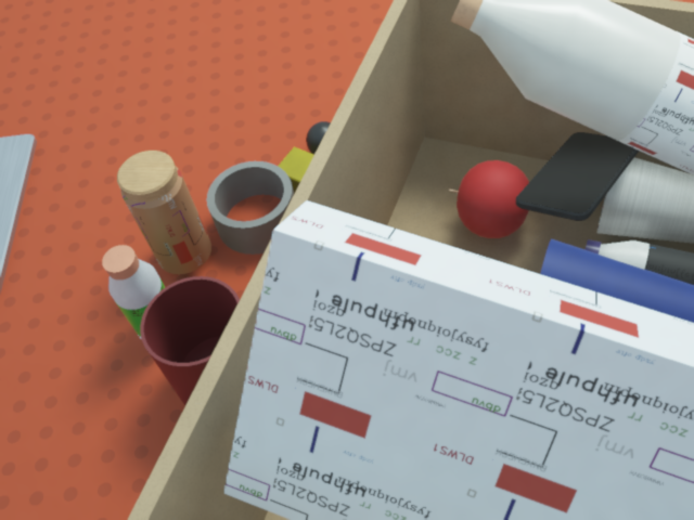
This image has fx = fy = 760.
> What's the distance to the phone at pixel (577, 177) from the camera position?
A) 13.0 in
B) 28.1 in
B
> What's the distance to the jar at pixel (164, 211) from the camera position?
A) 29.0 in
B) 13.3 in
A
> What's the distance to pixel (486, 81) from the camera position?
A) 31.4 in
B) 140.6 in
C) 66.4 in
A
> What's the distance to pixel (235, 242) from the camera position?
A) 67.8 in
B) 299.4 in
C) 142.4 in
D) 32.2 in
D
